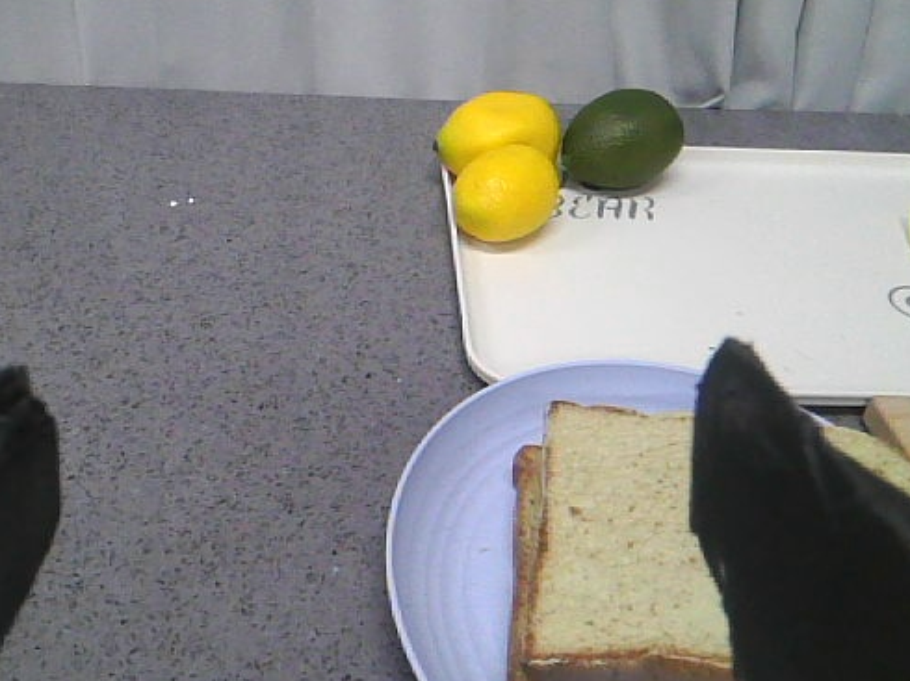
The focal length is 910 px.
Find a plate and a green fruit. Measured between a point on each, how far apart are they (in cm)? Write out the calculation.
Plate: at (448, 535), depth ≈ 37.3 cm
Green fruit: at (623, 140), depth ≈ 59.7 cm
Offset in the image plane ≈ 22.6 cm
Depth offset = 59.7 - 37.3 = 22.4 cm
Straight-line distance = sqrt(offset in the image plane^2 + depth offset^2) = sqrt(22.6^2 + 22.4^2) = 31.8 cm
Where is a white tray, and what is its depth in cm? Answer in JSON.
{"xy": [779, 251], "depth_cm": 58.3}
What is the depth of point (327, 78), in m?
0.746
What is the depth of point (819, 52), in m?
0.736
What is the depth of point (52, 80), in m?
0.735
